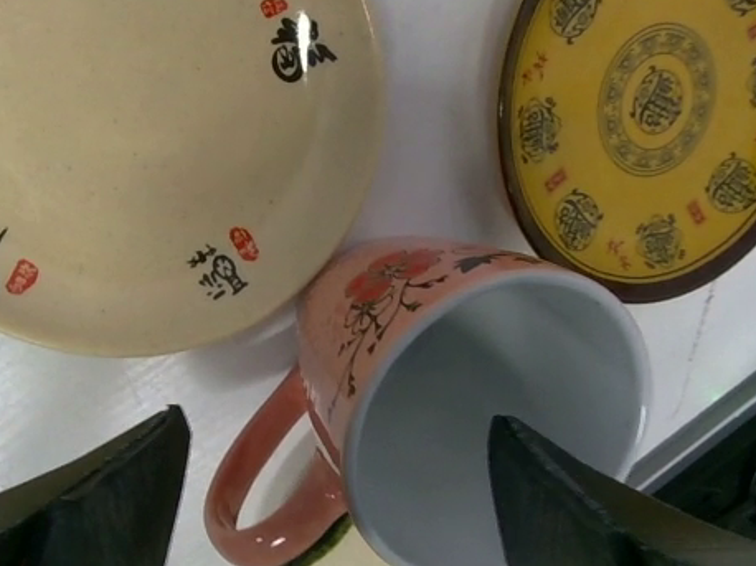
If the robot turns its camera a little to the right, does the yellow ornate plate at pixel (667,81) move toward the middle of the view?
yes
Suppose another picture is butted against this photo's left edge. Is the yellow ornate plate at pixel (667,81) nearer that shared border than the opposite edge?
no
